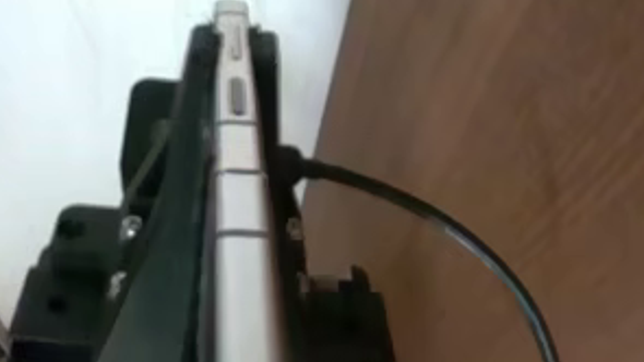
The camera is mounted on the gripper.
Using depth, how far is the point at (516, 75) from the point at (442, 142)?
10.7 cm

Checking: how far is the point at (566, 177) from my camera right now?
42.7 cm

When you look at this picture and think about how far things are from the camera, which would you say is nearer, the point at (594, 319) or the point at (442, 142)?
the point at (594, 319)

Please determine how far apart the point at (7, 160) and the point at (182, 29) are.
17.0 cm

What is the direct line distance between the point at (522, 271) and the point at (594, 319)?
6.2 cm

